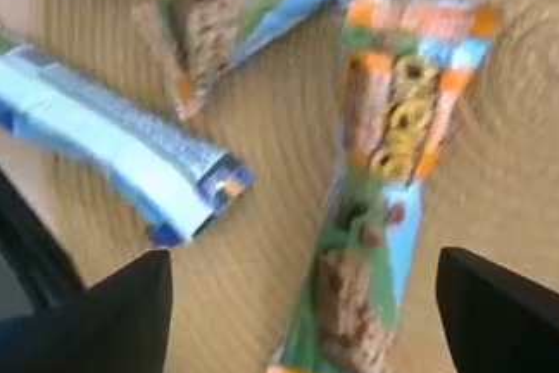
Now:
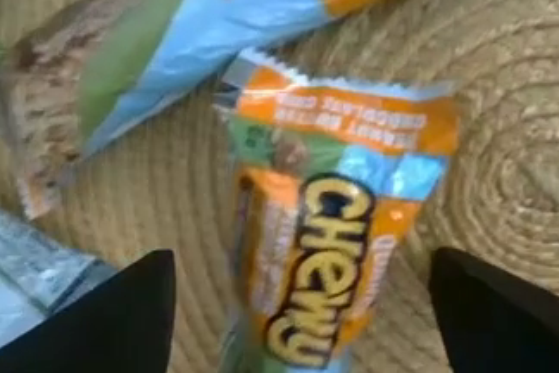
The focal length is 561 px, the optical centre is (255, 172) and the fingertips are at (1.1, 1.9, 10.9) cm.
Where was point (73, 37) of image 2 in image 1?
out of view
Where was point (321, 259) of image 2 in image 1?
[407, 107]
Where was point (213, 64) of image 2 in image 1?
out of view
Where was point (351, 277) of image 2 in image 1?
[427, 118]
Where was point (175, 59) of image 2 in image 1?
out of view
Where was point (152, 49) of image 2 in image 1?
out of view
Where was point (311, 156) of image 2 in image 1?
[399, 42]
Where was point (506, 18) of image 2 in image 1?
out of view
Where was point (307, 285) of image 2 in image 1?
[398, 125]
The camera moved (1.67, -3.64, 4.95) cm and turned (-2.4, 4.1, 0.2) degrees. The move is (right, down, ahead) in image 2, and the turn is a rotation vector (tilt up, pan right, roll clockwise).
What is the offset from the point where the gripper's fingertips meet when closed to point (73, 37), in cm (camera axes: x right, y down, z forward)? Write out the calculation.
In image 1: out of view, so can't triangulate
Depth by eye ~ 10.6 cm
Right of the camera = (x - centre x) * depth / focal length = (73 - 255) * 10.6 / 561 = -3.4 cm
Down from the camera = (y - centre y) * depth / focal length = (37 - 172) * 10.6 / 561 = -2.6 cm
Offset = (right, down, depth) - fingertips = (-3.4, -2.6, 10.6) - (1.1, 1.9, 10.9) = (-4.5, -4.5, -0.3) cm
Is that point where the fingertips would close? no
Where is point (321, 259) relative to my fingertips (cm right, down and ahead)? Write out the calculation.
In image 1: (407, 107)
Lens distortion: small
Without the rotation = (407, 107) rotated by (2.4, -4.1, -0.2) degrees = (365, 84)
Parallax in y = 84 - 259 = -175 px
Pixels from centre = 84 - 172 = -88 px
Depth = (focal length * move down - pixels from centre * move ahead) / parallax = (561 * (-3.64) - (-88) * 4.95) / (-175) = (-2042.04 - (-435.6)) / (-175) = -1606.44 / (-175) = 9.2 cm
Right of the camera = (x - centre x) * depth / focal length = (321 - 255) * 9.2 / 561 = 1.1 cm
Down from the camera = (y - centre y) * depth / focal length = (259 - 172) * 9.2 / 561 = 1.4 cm
Offset = (right, down, depth) - fingertips = (1.1, 1.4, 9.2) - (1.1, 1.9, 10.9) = (0.0, -0.5, -1.7) cm
Is that point where the fingertips would close? maybe
